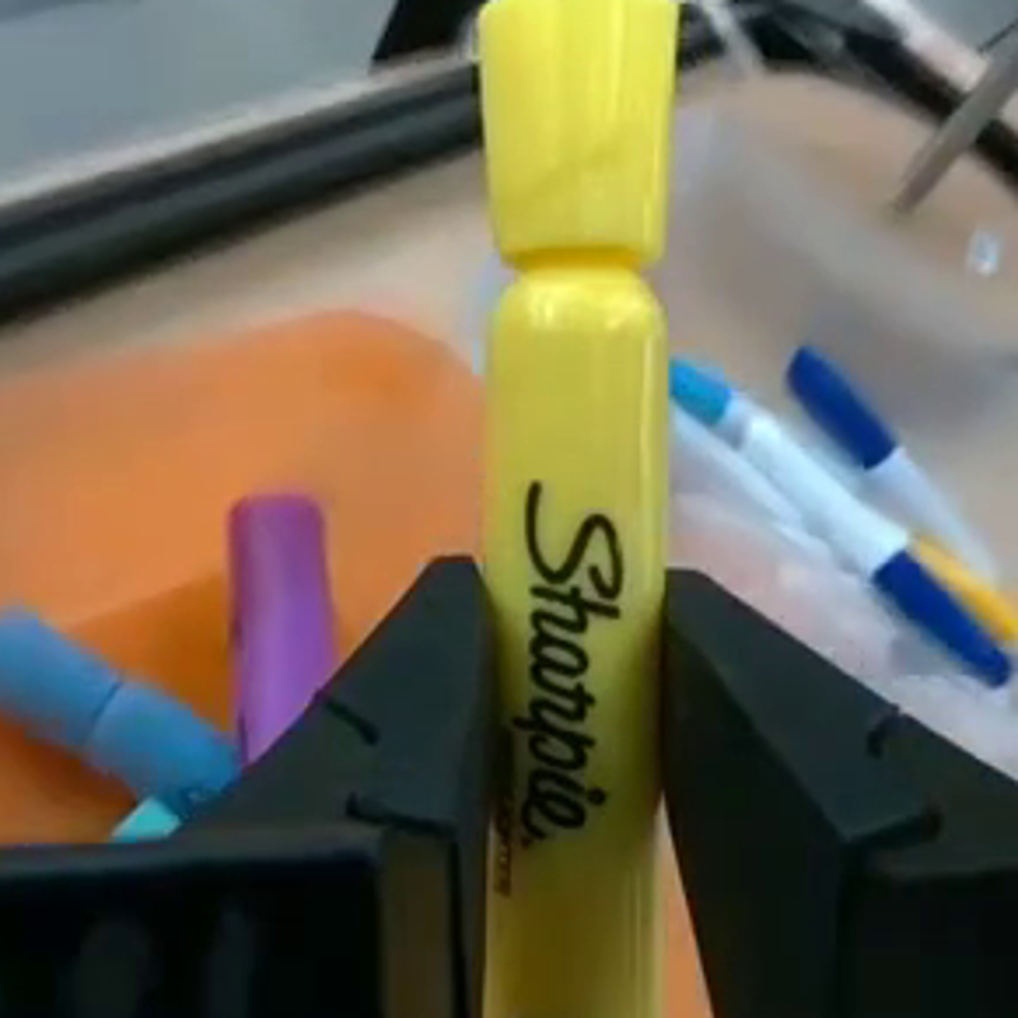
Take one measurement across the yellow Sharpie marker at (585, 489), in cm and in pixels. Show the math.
Real span ≈ 1.5 cm
Endpoints: (484, 489), (666, 489)
Span in pixels = 666 - 484 = 182 px
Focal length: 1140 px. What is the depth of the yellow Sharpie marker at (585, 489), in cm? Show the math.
Depth = focal length · real span / span in pixels = 1140 · 1.5 / 182 = 9.4 cm
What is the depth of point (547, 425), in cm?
9.1
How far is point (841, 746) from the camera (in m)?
0.070
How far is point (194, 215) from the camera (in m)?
0.280
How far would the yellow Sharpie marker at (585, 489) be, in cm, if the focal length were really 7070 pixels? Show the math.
Depth = focal length · real span / span in pixels = 7070 · 1.5 / 182 = 58.3 cm
